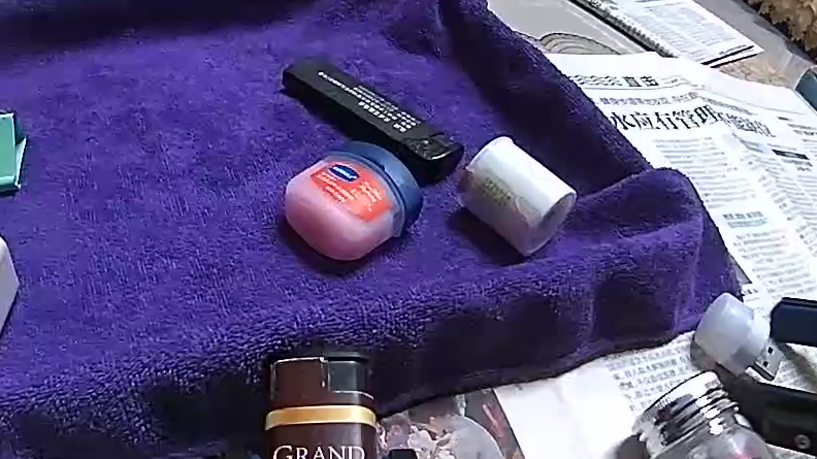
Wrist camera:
Operator: Width across the pink jar, please.
Robot: Around 0.041 meters.
Operator: What is the depth value of the pink jar?
Robot: Around 0.189 meters.
